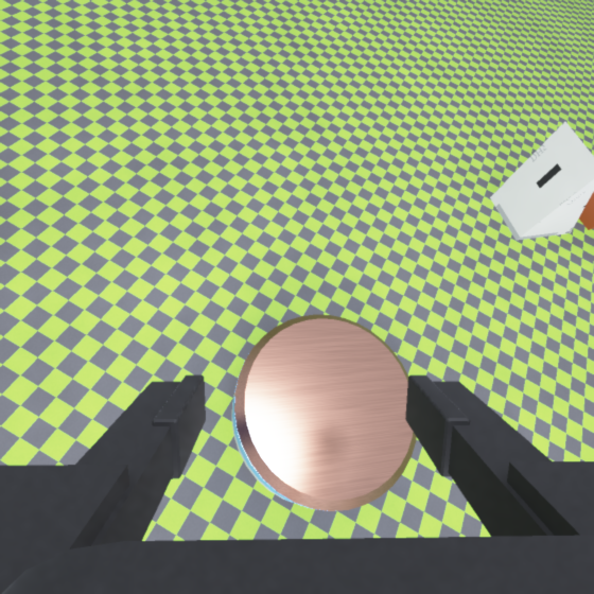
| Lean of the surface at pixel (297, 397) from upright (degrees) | 90° |
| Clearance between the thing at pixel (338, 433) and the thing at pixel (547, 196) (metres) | 0.172 m |
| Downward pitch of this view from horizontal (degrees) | 61° |
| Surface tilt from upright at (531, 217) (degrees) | 0° |
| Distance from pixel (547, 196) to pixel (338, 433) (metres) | 0.227 m |
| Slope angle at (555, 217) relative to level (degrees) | 90° |
